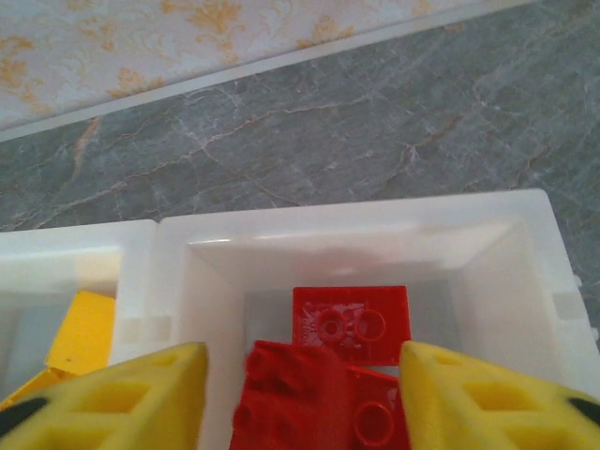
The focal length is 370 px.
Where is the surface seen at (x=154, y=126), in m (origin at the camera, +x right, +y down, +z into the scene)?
(-0.096, -0.061, 0.233)

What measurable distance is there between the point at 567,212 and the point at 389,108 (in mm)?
111

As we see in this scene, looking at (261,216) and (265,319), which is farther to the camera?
(265,319)

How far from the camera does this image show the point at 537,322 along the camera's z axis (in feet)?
0.329

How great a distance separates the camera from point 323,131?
219 millimetres

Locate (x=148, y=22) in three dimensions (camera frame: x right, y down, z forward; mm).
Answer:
(-97, -125, 228)

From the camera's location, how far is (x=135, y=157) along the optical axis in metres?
0.225

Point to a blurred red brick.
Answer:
(286, 384)

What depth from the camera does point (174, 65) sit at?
0.257 m

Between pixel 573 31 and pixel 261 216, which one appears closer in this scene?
pixel 261 216

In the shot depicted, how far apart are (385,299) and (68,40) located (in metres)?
0.243

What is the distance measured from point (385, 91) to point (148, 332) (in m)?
0.191

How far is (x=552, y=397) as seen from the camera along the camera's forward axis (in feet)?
0.210

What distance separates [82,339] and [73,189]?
110 mm

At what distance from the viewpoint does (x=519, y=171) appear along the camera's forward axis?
197 millimetres

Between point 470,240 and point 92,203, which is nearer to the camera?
point 470,240

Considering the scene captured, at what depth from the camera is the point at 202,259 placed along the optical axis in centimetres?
12.1

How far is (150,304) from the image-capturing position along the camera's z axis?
0.106 metres
